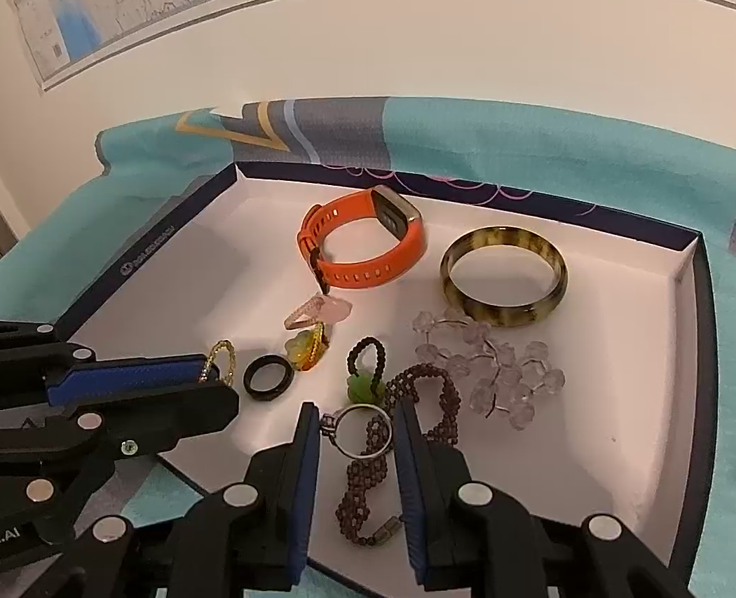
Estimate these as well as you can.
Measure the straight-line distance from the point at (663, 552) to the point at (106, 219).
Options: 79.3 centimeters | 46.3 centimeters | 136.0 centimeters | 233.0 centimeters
46.3 centimeters
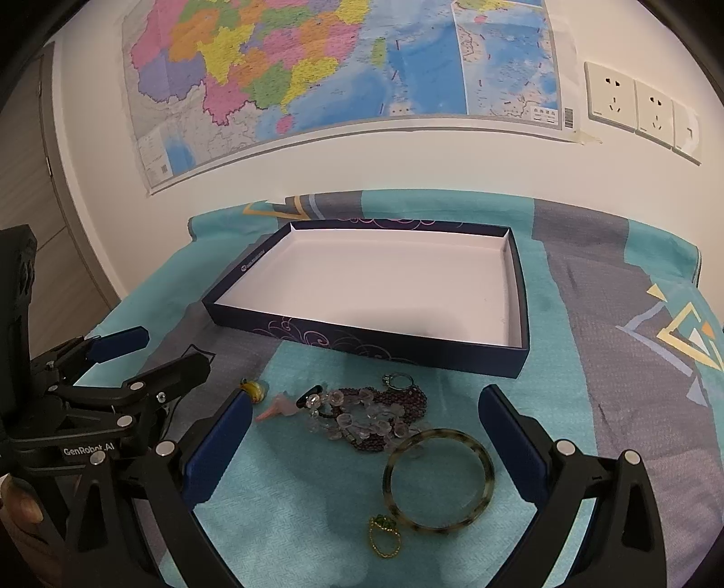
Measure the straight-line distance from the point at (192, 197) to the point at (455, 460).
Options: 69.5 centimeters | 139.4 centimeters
69.5 centimeters
